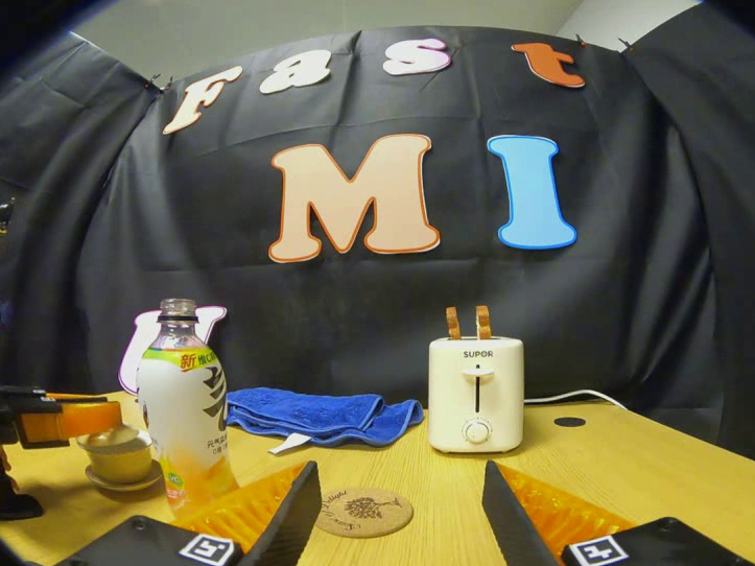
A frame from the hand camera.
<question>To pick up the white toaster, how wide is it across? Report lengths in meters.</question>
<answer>About 0.127m</answer>
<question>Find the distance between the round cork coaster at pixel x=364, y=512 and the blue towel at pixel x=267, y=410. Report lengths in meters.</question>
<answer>About 0.316m</answer>
